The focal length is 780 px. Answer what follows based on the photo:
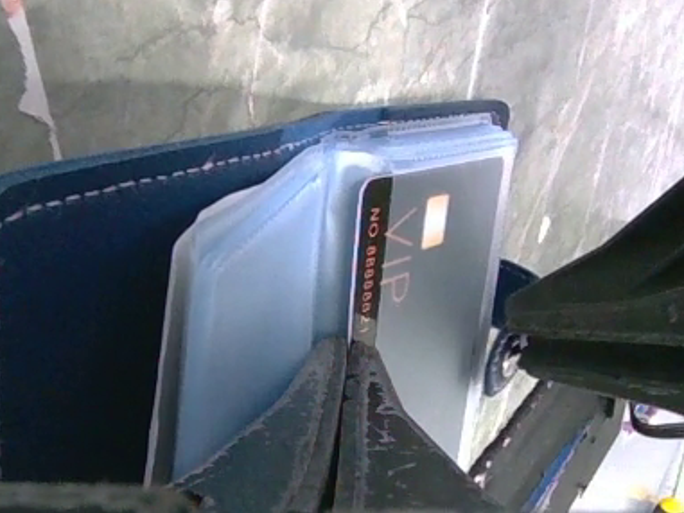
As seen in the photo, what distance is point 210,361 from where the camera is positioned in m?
0.115

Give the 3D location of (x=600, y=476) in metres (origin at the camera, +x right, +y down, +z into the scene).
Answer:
(0.159, 0.135, 0.465)

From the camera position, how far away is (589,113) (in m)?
0.271

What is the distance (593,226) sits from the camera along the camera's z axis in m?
0.315

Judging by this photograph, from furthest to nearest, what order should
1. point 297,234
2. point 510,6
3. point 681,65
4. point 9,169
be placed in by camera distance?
point 681,65, point 510,6, point 297,234, point 9,169

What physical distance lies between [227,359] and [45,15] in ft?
0.176

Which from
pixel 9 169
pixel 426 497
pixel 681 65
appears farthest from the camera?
pixel 681 65

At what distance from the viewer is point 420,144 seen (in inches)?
6.11

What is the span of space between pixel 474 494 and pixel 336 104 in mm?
90

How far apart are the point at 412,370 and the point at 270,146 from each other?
0.065 metres

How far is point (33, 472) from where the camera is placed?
4.24 inches

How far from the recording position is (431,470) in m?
0.084

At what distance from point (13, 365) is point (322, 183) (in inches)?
2.24

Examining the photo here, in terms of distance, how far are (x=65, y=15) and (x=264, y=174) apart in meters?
0.042

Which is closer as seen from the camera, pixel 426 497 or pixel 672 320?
pixel 426 497

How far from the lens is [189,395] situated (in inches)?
4.44

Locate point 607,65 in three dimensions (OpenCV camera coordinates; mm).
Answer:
(96, -69, 274)

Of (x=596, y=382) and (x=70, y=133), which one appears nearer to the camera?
(x=70, y=133)

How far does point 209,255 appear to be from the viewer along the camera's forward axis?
111mm

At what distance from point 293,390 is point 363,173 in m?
0.043

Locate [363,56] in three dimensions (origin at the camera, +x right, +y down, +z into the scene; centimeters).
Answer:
(0.4, -3.9, 15.2)

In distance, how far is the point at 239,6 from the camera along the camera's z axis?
0.122 metres
